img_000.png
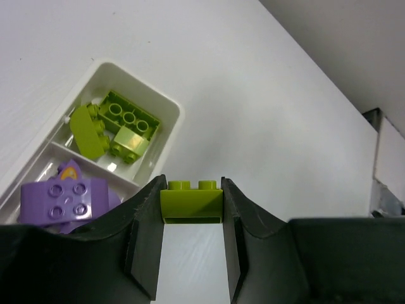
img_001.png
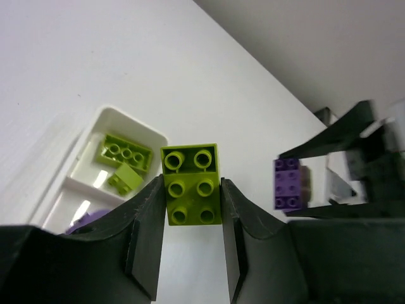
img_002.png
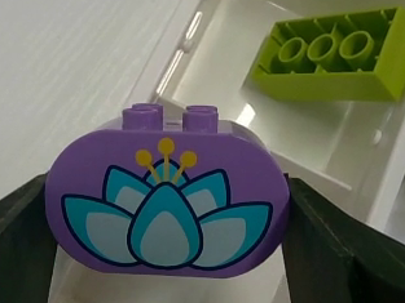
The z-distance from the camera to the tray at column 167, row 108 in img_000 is 10.2 inches.
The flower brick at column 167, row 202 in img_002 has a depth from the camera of 5.0 inches.
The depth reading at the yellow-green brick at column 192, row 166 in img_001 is 5.7 inches.
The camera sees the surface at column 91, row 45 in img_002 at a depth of 9.3 inches.
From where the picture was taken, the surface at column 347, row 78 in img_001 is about 24.7 inches away.
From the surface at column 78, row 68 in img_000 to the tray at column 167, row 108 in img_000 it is 4.5 inches.
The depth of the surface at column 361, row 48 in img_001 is 22.2 inches.
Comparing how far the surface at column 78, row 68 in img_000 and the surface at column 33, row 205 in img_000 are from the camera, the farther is the surface at column 78, row 68 in img_000.
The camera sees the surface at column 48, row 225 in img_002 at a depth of 5.2 inches.
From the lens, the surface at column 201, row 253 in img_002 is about 5.1 inches away.
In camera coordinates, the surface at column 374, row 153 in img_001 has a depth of 9.8 inches.
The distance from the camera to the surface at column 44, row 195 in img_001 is 10.7 inches.
